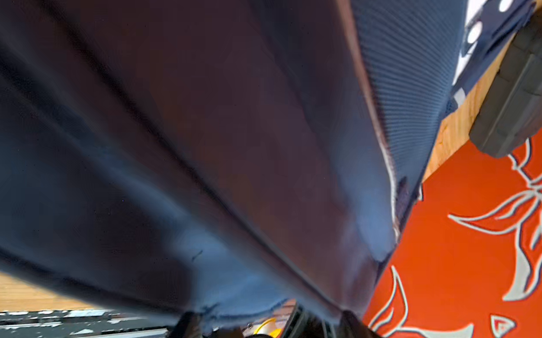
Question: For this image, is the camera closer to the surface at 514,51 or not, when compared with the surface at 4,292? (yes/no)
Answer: No.

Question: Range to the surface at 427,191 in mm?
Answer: Approx. 690 mm.

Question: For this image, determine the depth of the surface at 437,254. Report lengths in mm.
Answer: Approx. 646 mm.

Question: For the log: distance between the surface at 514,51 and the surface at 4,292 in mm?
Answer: Approx. 635 mm.

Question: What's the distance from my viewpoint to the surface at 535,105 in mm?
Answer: Approx. 435 mm.

